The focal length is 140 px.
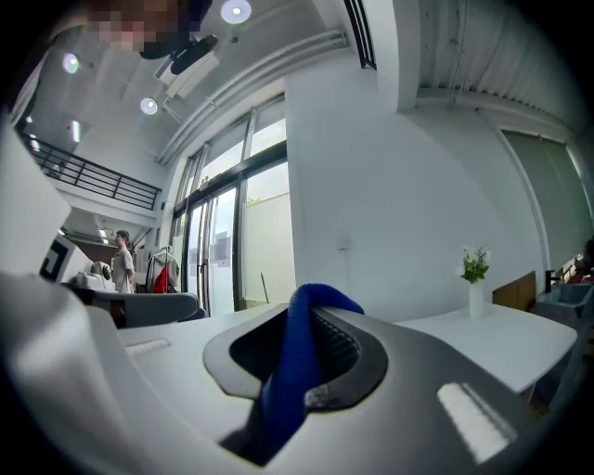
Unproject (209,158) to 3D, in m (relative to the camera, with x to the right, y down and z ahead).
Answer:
(-2.295, -1.986, 2.950)

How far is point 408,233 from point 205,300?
2589 mm

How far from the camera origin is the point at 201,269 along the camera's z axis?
1.949 m

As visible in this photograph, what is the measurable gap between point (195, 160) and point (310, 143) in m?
4.037

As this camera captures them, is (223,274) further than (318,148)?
Yes

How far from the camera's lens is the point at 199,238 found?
6.912ft

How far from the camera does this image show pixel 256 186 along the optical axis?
187.2 cm

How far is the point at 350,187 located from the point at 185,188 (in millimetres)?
4149

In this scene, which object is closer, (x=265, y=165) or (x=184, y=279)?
(x=265, y=165)

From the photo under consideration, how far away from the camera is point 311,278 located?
3.224ft

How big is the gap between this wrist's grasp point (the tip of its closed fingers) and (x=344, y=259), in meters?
0.872

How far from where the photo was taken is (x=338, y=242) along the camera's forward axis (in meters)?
0.953

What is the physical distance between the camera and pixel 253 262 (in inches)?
63.80

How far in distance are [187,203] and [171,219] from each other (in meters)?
0.955

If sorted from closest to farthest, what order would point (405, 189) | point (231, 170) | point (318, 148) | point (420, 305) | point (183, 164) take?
1. point (420, 305)
2. point (405, 189)
3. point (318, 148)
4. point (231, 170)
5. point (183, 164)

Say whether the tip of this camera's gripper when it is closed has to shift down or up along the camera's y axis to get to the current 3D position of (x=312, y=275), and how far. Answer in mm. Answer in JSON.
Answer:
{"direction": "down", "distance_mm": 225}

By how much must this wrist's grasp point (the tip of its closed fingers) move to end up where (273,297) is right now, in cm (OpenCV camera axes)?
(-27.6, 60.1, 131.8)

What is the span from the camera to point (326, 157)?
3.630ft

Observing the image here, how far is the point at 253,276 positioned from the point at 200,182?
2219 millimetres

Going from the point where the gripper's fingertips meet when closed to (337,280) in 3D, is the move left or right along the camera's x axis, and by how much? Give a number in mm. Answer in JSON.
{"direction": "right", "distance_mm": 260}

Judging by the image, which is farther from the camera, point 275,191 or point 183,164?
point 183,164

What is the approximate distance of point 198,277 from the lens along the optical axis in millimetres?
1945

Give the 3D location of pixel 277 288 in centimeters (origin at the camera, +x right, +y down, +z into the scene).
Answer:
(-22.8, 54.4, 141.7)

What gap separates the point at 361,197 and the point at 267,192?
121.3cm

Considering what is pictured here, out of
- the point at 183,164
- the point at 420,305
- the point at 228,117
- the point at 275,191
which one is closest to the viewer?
the point at 420,305

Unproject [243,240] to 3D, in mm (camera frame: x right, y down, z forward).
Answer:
(-726, 58, 1750)

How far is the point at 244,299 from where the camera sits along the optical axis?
1.569 metres
